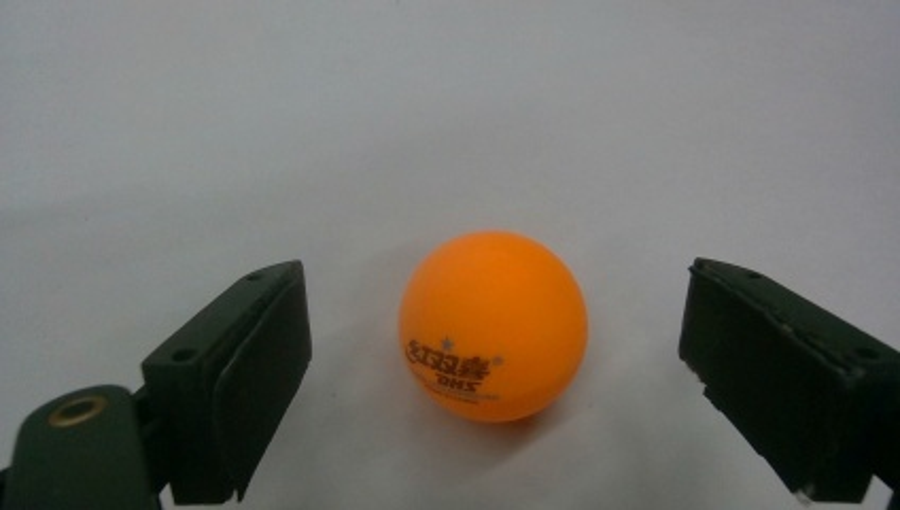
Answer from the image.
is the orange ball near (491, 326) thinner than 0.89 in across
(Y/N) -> N
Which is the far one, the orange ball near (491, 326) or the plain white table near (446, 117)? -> the plain white table
